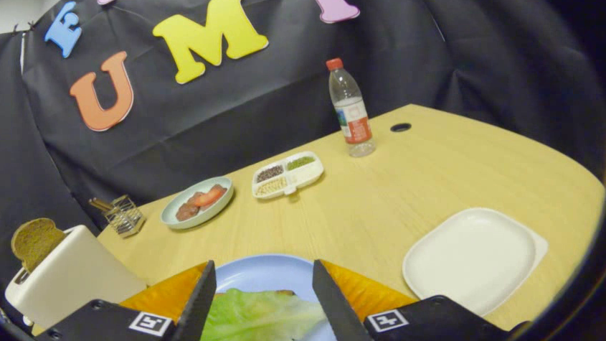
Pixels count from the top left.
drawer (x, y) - can't see any drawer
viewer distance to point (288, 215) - 38.6cm
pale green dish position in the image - (197, 202)
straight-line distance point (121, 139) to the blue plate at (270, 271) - 80.6cm
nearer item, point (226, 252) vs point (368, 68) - point (226, 252)
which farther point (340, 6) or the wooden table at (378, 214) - point (340, 6)
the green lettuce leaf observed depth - 16.6cm
